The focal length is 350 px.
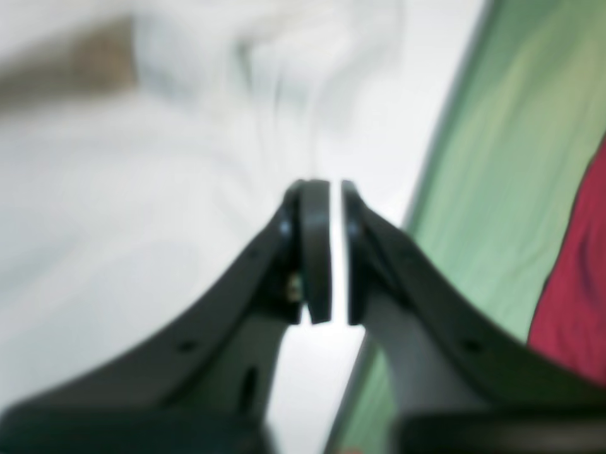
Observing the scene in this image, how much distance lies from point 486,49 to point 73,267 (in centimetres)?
28.4

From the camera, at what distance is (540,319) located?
33.1cm

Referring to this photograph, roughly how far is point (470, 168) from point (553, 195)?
0.112m

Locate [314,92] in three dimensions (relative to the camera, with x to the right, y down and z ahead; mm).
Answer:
(7, -76, 195)

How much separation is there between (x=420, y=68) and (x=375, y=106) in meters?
0.042

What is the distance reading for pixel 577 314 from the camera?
1.159ft

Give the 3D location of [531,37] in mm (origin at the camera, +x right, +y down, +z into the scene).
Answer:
(172, -143, 244)

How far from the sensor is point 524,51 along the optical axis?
243mm

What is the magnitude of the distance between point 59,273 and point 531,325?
387 mm

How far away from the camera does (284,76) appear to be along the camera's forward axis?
0.188 m

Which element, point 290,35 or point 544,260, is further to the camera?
point 544,260

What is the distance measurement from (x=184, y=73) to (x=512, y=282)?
1.003ft

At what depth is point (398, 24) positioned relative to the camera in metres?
0.205

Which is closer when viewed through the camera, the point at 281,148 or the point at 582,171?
the point at 281,148

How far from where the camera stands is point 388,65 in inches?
8.23

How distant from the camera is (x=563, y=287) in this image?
33.2 centimetres

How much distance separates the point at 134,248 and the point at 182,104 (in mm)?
75

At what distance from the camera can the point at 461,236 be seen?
0.258 m

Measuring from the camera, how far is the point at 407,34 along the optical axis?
0.209m

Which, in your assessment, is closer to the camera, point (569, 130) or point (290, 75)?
point (290, 75)

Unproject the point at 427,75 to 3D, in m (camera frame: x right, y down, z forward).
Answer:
(0.082, -0.100, 0.220)
